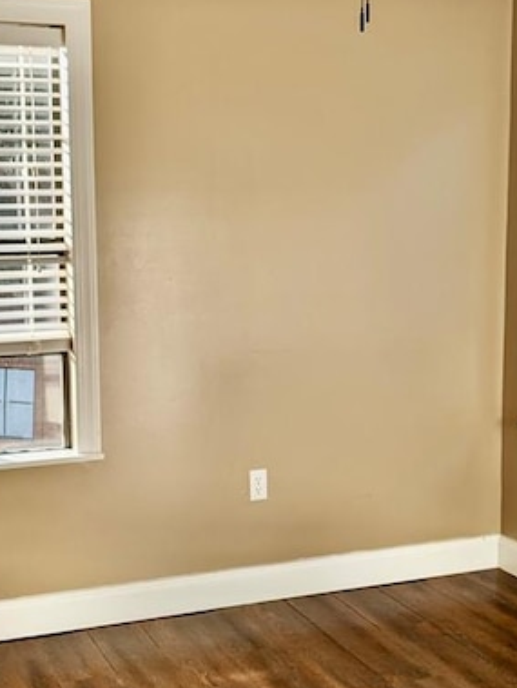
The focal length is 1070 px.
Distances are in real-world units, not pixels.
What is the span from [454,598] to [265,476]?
87 centimetres

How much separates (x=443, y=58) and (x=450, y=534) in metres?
1.88

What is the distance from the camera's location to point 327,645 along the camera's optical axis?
369 cm

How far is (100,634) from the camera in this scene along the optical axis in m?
3.76

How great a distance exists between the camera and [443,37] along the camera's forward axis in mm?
4122

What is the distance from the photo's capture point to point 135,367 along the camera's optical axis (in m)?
3.78

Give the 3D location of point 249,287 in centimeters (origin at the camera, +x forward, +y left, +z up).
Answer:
(392, 3, 21)

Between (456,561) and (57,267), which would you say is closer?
(57,267)

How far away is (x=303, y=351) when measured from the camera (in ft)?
13.2

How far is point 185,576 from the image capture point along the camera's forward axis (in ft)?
12.9

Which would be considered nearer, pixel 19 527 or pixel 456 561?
pixel 19 527

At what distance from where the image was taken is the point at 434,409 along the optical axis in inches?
169

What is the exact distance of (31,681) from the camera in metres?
3.39

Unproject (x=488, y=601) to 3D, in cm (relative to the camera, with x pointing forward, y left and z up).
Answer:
(408, -87, -97)

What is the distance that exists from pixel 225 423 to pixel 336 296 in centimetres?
64

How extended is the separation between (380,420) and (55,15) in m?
1.91

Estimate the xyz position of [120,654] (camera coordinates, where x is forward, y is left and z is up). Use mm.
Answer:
(3595, 464, -1043)

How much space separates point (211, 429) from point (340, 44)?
4.89 feet

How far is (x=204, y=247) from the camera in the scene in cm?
383

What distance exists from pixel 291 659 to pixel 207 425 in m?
0.88
